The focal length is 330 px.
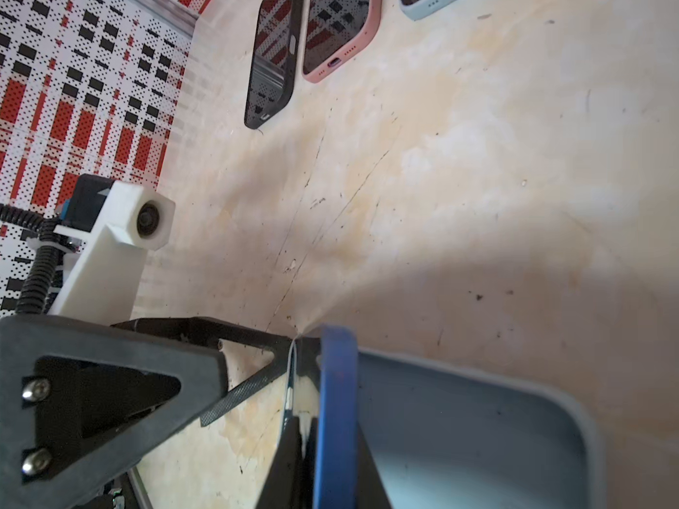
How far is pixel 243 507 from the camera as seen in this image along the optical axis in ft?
0.714

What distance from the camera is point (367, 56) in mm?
220

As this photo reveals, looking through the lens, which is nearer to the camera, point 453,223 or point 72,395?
point 72,395

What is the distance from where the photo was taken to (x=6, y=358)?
0.335 ft

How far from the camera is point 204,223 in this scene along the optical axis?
38.1 cm

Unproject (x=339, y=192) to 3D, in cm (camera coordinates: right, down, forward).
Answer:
(-0.1, -3.7, 21.2)

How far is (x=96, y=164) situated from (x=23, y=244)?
17.8 cm

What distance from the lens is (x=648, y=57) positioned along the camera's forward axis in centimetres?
11.4

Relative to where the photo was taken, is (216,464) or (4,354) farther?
(216,464)

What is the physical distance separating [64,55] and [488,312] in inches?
30.98

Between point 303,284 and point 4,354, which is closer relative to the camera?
point 4,354

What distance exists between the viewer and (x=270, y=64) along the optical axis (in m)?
0.310

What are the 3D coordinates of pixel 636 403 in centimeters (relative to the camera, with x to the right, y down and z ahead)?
(8.4, 3.9, 9.9)

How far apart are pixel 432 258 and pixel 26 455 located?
16.6 cm

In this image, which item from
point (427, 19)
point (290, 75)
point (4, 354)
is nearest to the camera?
point (4, 354)

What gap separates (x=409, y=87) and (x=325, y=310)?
0.424 feet

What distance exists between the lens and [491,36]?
157 millimetres

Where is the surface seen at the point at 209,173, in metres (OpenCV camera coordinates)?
(-0.165, -0.097, 0.404)

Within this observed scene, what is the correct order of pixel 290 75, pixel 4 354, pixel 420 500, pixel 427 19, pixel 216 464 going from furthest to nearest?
pixel 290 75, pixel 216 464, pixel 427 19, pixel 420 500, pixel 4 354

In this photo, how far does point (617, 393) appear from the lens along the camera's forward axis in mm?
103

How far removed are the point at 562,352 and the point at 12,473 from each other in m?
0.181

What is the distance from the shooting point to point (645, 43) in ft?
0.378

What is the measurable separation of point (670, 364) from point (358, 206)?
0.139m
